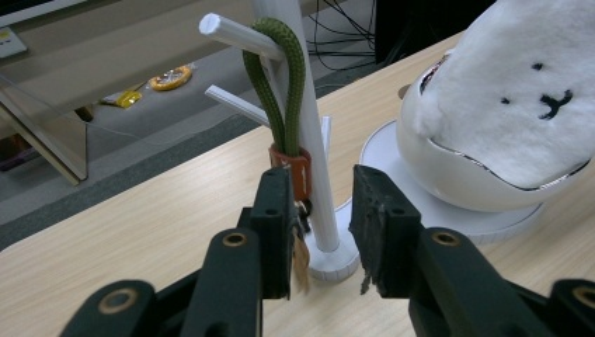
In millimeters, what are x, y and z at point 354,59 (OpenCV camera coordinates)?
(351, -673, 1878)

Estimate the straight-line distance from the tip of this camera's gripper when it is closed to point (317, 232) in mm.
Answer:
132

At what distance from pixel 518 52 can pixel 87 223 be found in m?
0.43

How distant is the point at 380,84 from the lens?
1.453ft

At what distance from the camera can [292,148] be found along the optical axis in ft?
0.53

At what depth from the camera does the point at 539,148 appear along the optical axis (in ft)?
0.69

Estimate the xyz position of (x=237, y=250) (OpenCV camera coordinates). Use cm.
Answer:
(-1.3, 1.8, 6.6)

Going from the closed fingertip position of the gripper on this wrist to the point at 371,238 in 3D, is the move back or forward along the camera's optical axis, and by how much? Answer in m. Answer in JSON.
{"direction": "back", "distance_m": 0.028}

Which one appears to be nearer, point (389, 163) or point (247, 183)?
point (389, 163)

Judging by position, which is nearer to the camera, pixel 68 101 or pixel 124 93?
pixel 68 101

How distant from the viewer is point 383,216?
7.7 cm

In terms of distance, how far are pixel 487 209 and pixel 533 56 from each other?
10.8cm

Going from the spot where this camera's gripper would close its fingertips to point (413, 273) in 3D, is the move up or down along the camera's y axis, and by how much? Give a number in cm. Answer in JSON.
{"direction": "down", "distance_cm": 1.9}

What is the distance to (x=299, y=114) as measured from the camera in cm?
15.3

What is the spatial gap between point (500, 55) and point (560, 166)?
0.09 meters

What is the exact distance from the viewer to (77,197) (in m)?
1.42

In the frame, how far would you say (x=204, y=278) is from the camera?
0.188 feet

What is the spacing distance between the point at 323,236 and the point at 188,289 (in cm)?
18.2

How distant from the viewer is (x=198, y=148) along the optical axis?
1522 mm

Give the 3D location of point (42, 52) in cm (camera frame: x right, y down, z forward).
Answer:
(-97.3, -44.3, 115.4)

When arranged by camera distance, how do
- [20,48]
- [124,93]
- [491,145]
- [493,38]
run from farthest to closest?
[124,93]
[20,48]
[491,145]
[493,38]

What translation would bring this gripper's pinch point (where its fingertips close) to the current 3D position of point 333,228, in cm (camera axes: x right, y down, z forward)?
(1.8, 3.9, 12.4)

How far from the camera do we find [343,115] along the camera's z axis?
40.7 cm

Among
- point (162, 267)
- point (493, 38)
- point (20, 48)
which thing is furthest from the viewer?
point (20, 48)

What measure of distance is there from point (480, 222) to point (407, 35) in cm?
132.3

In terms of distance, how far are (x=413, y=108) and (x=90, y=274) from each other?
13.16 inches
